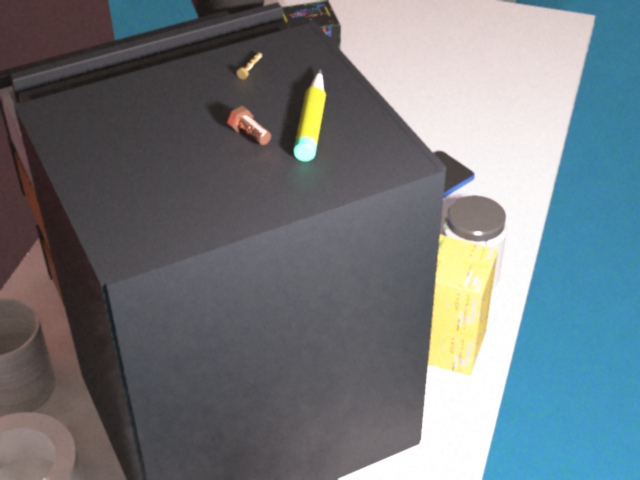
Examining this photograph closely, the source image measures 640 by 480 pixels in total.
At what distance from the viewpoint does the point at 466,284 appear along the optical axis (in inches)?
43.44

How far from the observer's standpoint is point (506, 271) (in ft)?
4.265

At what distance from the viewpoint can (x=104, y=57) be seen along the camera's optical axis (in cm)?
100.8

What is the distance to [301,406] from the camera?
3.230 feet

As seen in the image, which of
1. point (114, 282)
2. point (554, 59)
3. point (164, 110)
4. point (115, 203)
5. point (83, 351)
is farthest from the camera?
point (554, 59)

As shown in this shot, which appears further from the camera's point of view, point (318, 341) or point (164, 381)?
point (318, 341)

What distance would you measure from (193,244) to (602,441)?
142.5cm

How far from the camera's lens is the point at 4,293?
1.283 m

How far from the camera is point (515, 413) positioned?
209.1 centimetres

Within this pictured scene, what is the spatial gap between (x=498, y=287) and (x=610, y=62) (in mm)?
1816

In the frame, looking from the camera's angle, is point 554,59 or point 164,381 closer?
point 164,381

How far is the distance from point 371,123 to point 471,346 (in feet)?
1.102

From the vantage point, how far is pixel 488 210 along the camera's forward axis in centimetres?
122.6

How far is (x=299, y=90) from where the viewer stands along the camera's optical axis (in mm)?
950

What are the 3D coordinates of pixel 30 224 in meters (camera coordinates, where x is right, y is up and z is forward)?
(-0.494, 0.026, 1.876)

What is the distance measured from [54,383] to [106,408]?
0.155 m

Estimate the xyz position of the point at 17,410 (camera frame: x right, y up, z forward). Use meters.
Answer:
(-0.316, -0.178, 1.147)

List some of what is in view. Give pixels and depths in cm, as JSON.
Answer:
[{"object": "marker", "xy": [310, 120], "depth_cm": 89.2}, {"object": "box", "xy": [461, 304], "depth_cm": 111.5}]
